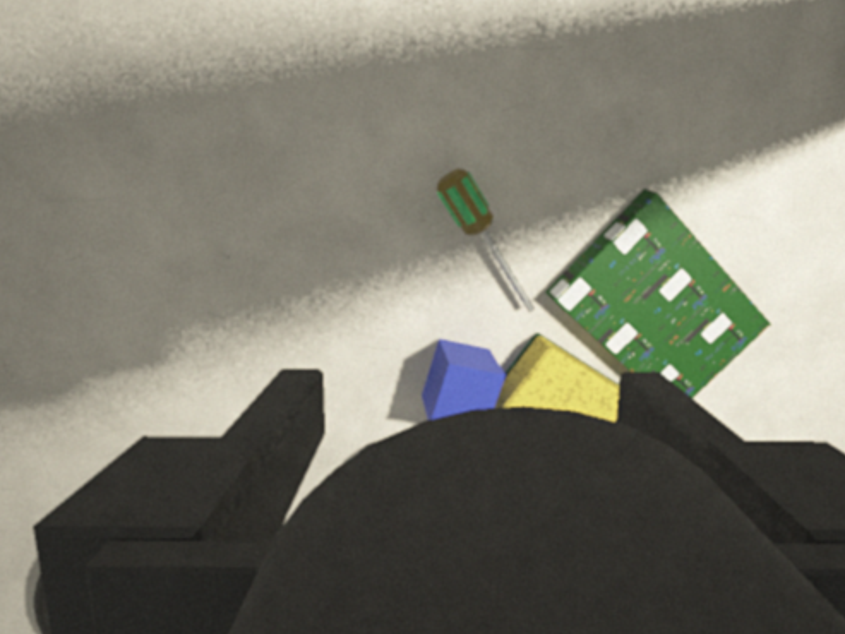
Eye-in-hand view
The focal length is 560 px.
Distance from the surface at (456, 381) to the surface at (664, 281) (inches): 6.6
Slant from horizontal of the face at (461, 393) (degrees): 0
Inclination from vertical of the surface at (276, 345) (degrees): 90
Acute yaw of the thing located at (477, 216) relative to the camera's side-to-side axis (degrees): 57
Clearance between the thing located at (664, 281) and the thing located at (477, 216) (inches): 0.5
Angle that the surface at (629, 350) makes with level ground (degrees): 0
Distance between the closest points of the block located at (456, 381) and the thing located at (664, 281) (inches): 2.3
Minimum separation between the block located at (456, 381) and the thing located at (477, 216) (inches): 1.6
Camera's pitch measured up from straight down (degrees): 22
